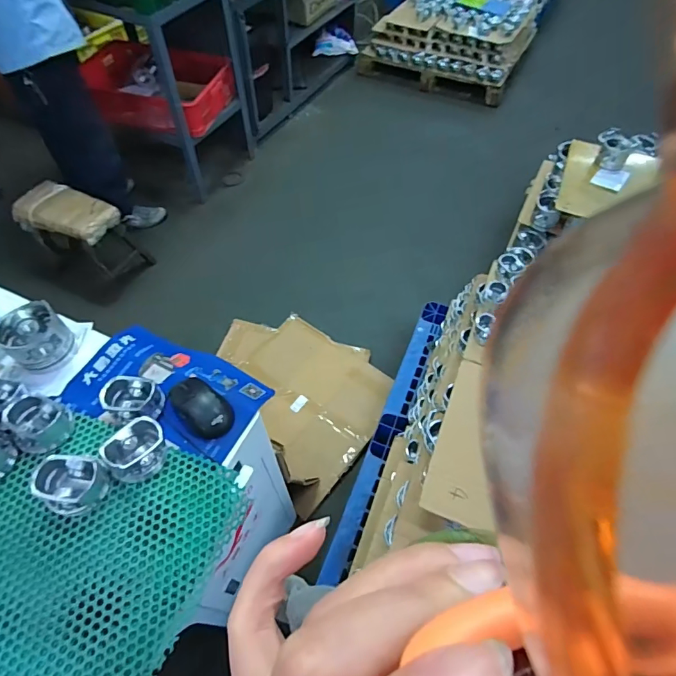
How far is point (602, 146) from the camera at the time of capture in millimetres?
1600

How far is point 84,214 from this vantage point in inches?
56.12

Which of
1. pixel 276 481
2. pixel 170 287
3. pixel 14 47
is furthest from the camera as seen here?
pixel 170 287

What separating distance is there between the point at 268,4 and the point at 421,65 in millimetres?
1024

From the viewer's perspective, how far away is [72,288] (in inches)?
62.35

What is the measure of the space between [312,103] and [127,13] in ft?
3.57

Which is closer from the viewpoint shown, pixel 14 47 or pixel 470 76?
pixel 14 47

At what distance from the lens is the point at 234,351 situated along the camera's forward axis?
57.99 inches

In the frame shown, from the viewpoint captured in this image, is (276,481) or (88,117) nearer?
(276,481)

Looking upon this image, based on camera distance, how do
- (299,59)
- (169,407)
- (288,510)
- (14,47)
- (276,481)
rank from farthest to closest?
(299,59)
(14,47)
(288,510)
(276,481)
(169,407)

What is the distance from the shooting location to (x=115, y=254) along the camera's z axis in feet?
5.06

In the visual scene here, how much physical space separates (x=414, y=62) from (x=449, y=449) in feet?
7.82

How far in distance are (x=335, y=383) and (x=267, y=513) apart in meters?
0.60

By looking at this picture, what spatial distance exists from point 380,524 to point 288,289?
49.68 inches

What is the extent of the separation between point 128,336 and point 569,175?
1.66 m

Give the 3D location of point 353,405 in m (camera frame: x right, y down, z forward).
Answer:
(0.048, 0.217, 1.398)

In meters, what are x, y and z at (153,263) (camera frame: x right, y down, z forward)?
(-0.721, -0.292, 1.704)

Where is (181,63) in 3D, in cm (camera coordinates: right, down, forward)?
(-58.1, -102.0, 162.1)

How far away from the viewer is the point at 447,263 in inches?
79.34

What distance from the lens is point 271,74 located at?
81.31 inches

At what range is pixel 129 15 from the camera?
5.036 feet

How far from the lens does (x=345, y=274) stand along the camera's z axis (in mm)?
2004

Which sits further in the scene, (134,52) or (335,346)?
(134,52)
